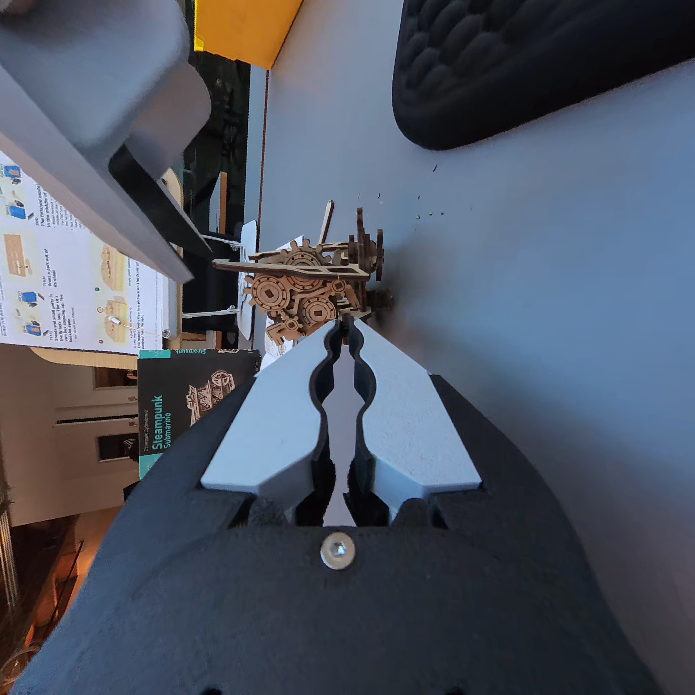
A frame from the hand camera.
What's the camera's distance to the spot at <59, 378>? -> The depth is 379.3 centimeters.
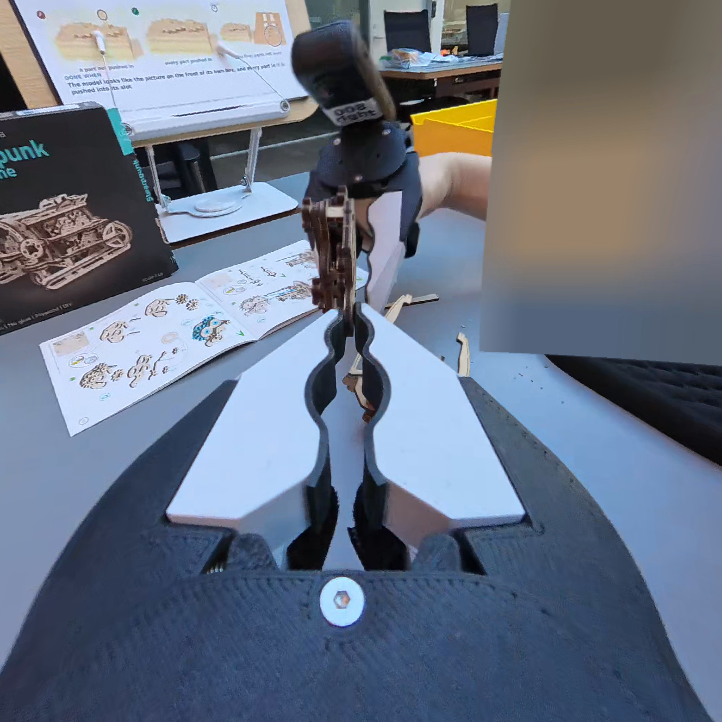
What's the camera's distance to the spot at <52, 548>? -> The depth is 21.0 centimeters.
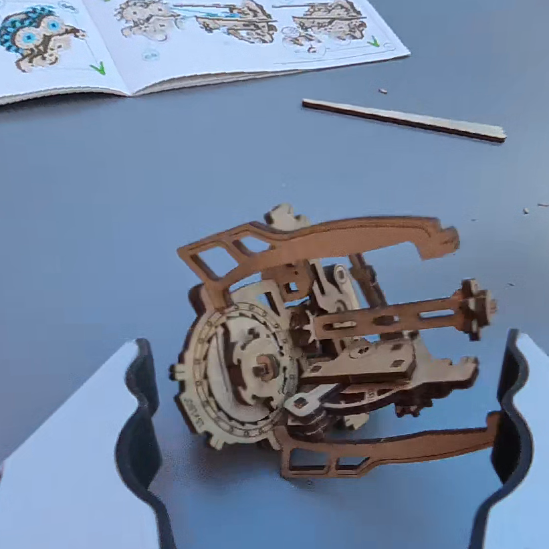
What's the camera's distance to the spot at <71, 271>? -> The depth is 20.7 centimeters.
